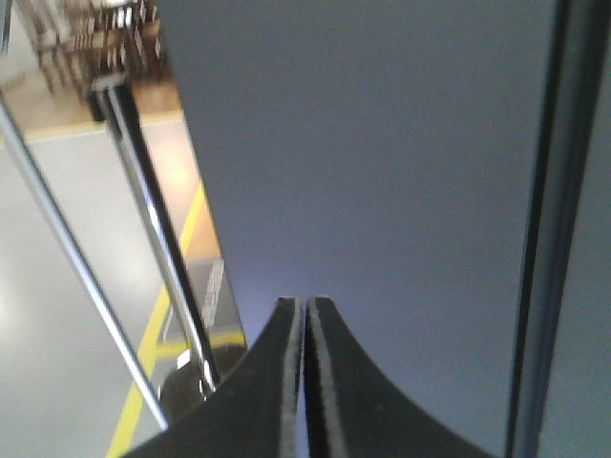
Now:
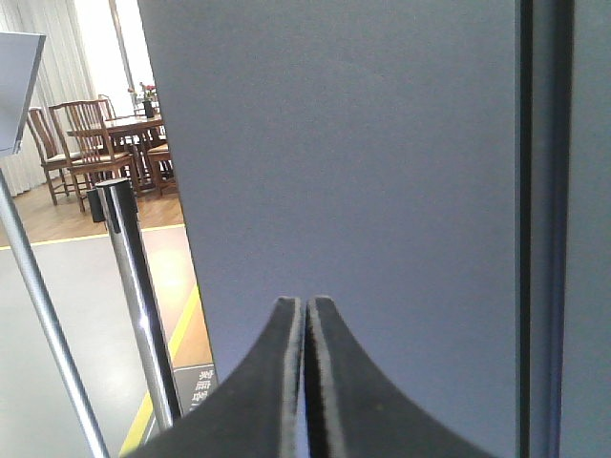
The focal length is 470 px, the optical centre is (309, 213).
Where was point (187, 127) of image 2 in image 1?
[188, 37]
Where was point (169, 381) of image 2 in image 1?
[182, 280]
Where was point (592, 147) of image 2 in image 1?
out of view
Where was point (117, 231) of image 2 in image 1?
[120, 136]
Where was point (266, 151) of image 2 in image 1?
[276, 65]
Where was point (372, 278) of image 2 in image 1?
[385, 198]
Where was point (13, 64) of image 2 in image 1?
out of view
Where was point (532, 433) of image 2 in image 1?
[529, 339]
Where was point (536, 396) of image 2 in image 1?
[537, 307]
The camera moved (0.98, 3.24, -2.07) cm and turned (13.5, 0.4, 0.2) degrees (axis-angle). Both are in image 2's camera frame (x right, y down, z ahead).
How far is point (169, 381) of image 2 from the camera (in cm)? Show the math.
Match in image 1: (182, 280)
Lens distortion: small
Corrected for the turn = (182, 280) rotated by (-13.5, -0.4, -0.2) degrees = (171, 400)
Disparity in y = 400 - 381 = 19 px
Pixels from centre = 400 - 213 = 187 px
Depth = (focal length · move down - pixels from centre · move ahead) / disparity = (470 · 3.24 - 187 · (-2.07)) / 19 = (1522.8 - (-387.09)) / 19 = 1909.89 / 19 = 100.5 cm
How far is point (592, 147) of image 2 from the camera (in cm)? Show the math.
Match in image 1: out of view, so can't triangulate
Estimated depth ≈ 50.3 cm
